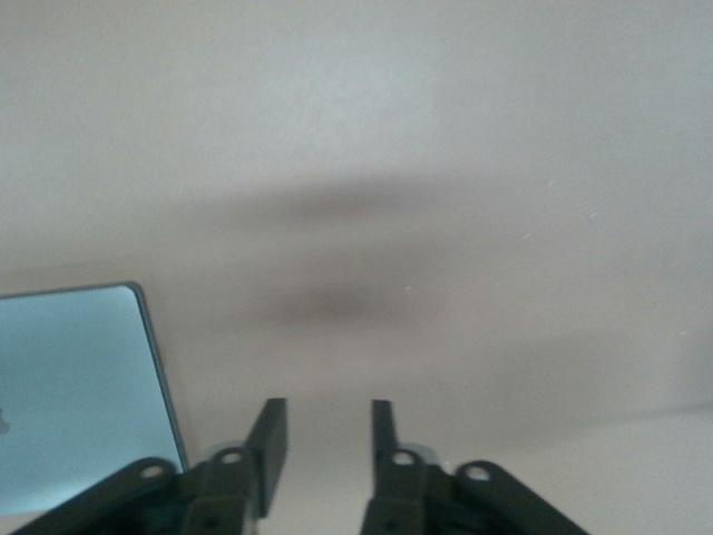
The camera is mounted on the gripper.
The laptop @ x=85, y=406 lies roughly 13 in from the fingertips.
